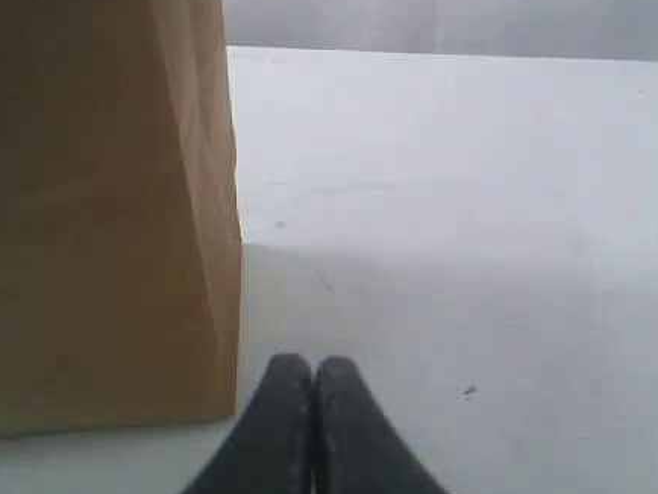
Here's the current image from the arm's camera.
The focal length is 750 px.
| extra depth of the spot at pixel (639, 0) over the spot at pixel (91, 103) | 49.9 centimetres |
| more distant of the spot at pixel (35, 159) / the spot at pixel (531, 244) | the spot at pixel (531, 244) |
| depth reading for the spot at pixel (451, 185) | 52.0 centimetres |
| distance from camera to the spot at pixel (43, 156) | 23.2 centimetres |
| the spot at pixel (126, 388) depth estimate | 31.6 centimetres |
